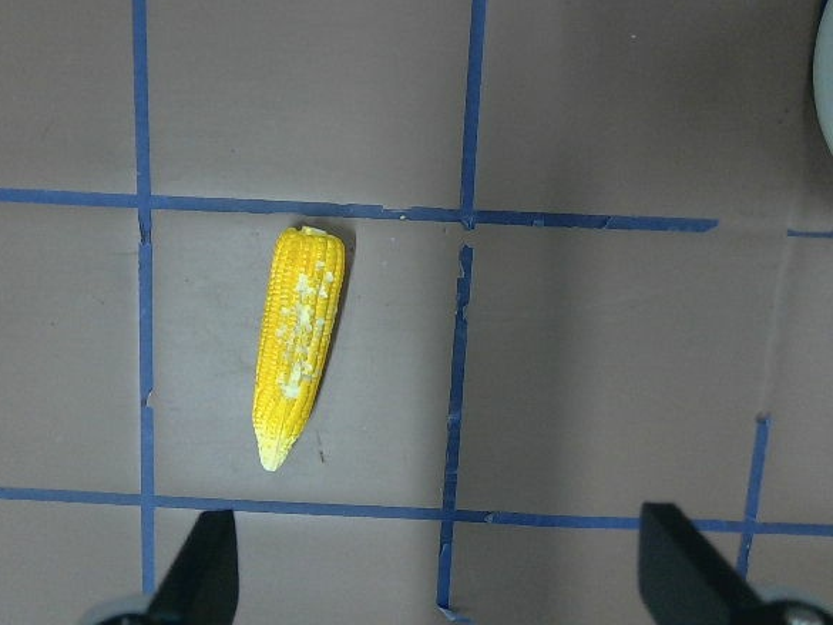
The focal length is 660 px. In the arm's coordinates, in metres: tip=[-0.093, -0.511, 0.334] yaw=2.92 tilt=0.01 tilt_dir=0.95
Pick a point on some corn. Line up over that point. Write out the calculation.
Corn: pixel (296, 345)
Spot straight below the gripper: (403, 306)
Gap right in the picture ≈ -0.075 m
Gap up in the picture ≈ -0.019 m
Picture right, in the arm's axes = (cos(yaw), sin(yaw)) = (cos(2.92), sin(2.92)) = (-0.976, 0.220)
Picture up, in the arm's axes = (-sin(yaw), cos(yaw)) = (-0.220, -0.976)
Move = gap right × picture right + gap up × picture up = -0.075 × (-0.976, 0.220) + (-0.019) × (-0.220, -0.976) = (0.077, 0.002) m
Target = tip + move = (-0.093, -0.511) + (0.077, 0.002) = (-0.016, -0.509) m
Length of the move = √(0.077² + 0.002²) = 0.077 m
Lined up before the move (within 0.02 m)? 0.077 ≥ 0.02, so no
